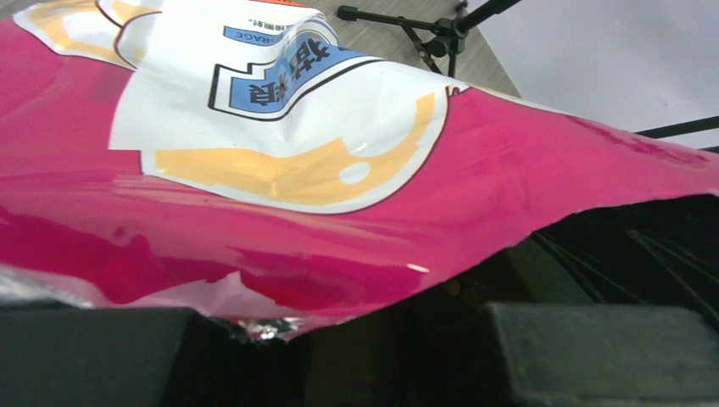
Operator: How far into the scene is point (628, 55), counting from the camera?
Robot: About 46.1cm.
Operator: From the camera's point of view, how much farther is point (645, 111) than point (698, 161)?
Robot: I'd say 43.3cm.
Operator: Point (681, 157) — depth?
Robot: That's 6.5cm.
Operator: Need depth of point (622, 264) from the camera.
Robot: Around 8.3cm.
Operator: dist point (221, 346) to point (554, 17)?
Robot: 58.1cm
